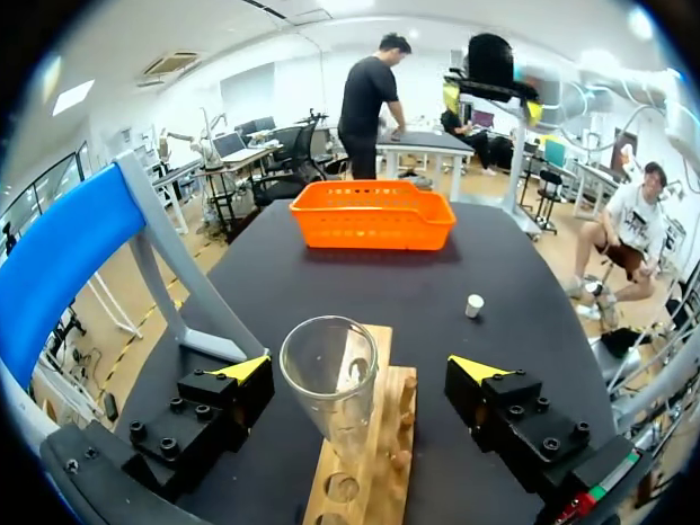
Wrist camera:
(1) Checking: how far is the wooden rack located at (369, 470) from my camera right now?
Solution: Looks like 10.6 cm.
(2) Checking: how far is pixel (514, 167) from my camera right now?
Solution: Looks like 177.7 cm.
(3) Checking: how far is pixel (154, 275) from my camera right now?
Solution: Looks like 20.9 cm.
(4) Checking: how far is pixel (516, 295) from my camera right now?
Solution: Looks like 31.9 cm.
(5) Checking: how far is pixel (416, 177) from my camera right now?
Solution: Looks like 221.3 cm.
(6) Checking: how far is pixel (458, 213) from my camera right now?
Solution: Looks like 55.3 cm.
